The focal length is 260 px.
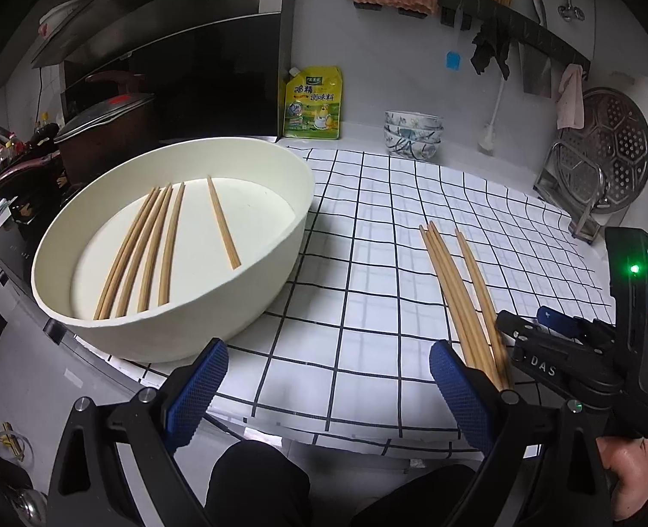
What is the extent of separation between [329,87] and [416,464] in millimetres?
1084

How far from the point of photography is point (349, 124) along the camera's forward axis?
54.1cm

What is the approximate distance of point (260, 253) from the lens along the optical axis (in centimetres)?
14.3

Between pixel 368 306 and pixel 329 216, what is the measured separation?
0.137 m

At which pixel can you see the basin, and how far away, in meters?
(261, 290), 0.164 meters

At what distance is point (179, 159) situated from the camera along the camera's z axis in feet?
0.979

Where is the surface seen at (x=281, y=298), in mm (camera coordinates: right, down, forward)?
(-36, 30, 220)

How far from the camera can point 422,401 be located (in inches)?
6.20

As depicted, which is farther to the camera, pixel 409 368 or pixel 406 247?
pixel 406 247

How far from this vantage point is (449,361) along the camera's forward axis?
92mm

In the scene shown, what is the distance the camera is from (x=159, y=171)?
0.959ft

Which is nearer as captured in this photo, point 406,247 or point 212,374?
point 212,374

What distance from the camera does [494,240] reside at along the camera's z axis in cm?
31.1

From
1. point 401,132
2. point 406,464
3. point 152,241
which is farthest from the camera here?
point 406,464

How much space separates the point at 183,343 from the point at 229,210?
17.3cm

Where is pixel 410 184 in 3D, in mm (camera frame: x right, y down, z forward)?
(140, -129, 397)

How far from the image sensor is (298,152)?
442 millimetres

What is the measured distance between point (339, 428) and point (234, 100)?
60.0 cm
